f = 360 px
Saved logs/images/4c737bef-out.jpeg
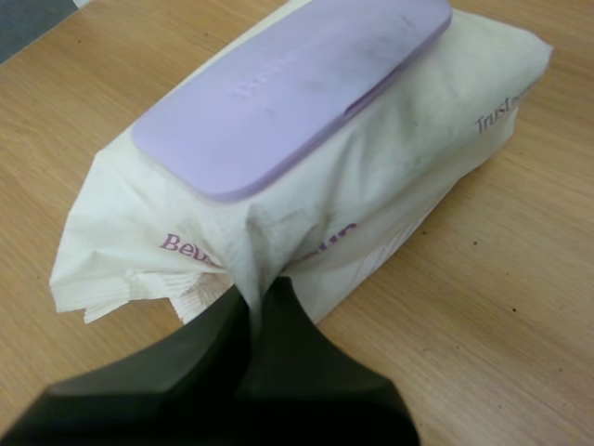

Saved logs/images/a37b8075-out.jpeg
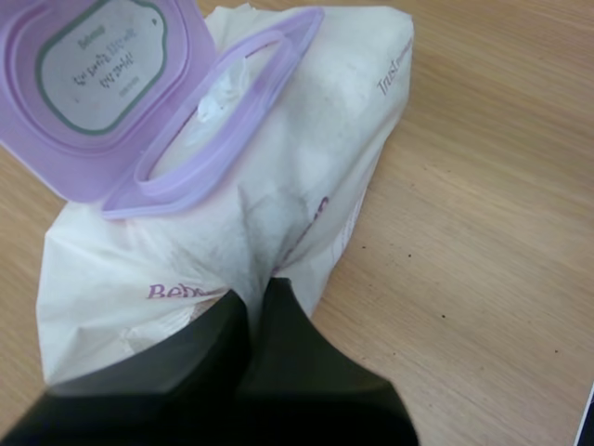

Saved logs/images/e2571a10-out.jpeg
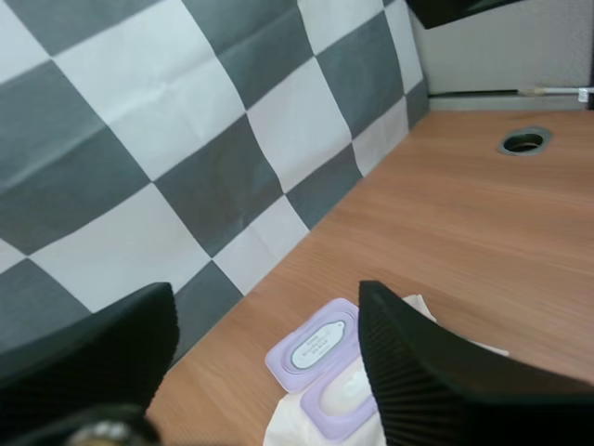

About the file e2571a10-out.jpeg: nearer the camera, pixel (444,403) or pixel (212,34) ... Pixel (444,403).
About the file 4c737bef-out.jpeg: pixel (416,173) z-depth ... 5.0 inches.
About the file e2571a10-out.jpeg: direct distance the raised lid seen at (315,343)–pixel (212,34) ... 15.0 inches.
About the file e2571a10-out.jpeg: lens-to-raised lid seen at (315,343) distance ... 14.5 inches.
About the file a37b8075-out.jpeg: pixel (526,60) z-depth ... 9.8 inches.
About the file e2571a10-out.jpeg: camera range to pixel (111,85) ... 15.2 inches.
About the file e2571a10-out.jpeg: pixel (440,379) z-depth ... 2.4 inches.
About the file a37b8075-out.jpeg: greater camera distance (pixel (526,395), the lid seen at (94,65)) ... Pixel (526,395).
